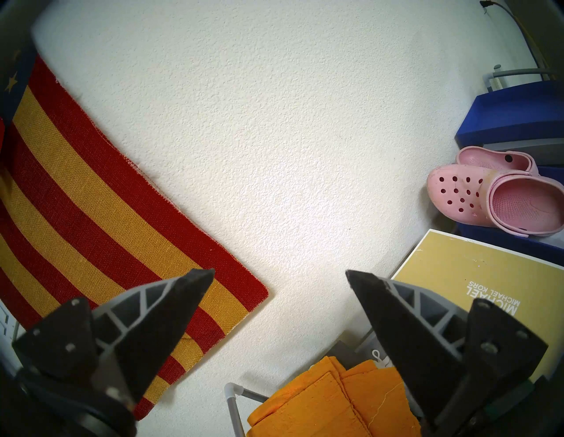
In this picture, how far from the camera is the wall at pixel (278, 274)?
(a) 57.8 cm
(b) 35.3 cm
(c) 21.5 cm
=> (b)
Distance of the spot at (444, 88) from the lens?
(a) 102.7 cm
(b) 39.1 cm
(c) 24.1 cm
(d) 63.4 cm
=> (b)
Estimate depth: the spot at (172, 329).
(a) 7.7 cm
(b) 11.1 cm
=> (a)
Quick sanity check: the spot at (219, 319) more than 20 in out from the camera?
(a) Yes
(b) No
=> (b)
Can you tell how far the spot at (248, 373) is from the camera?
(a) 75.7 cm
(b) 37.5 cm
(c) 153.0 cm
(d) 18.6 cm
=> (b)
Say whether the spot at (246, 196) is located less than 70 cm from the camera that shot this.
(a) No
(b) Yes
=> (b)
